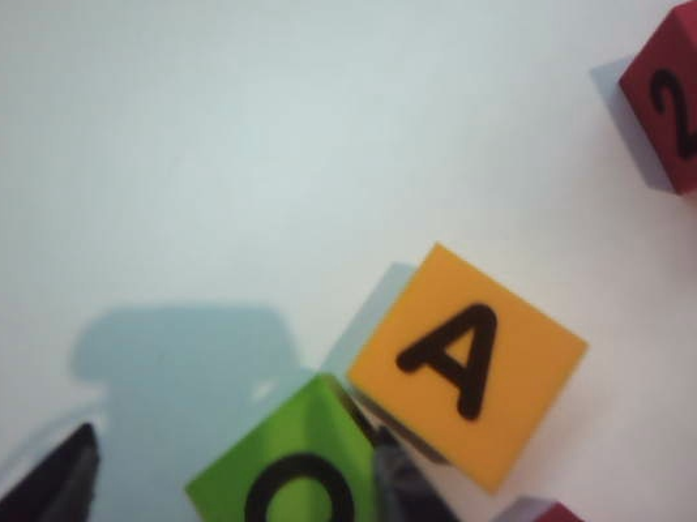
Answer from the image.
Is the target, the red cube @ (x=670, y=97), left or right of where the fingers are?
right
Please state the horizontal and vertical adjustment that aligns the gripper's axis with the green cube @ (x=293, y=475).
0.9 cm right and 6.9 cm down
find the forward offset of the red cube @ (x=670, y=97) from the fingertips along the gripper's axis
13.4 cm
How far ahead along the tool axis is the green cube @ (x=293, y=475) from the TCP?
4.7 cm
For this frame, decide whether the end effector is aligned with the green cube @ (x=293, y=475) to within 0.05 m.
no
